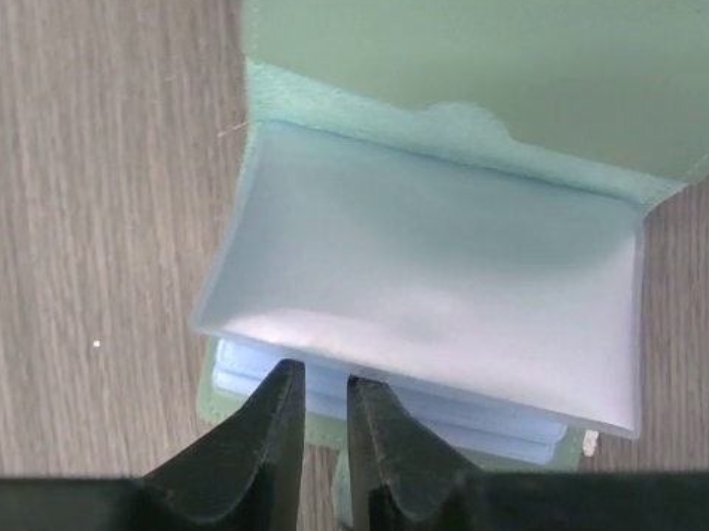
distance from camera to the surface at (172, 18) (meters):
0.17
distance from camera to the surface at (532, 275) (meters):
0.14
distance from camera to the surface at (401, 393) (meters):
0.15
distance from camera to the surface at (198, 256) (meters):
0.17
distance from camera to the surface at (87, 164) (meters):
0.17
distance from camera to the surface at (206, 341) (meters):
0.17
